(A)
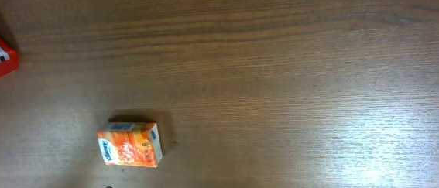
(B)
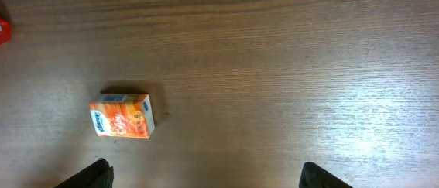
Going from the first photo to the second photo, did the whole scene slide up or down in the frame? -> up
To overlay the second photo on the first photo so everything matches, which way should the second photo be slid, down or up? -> down
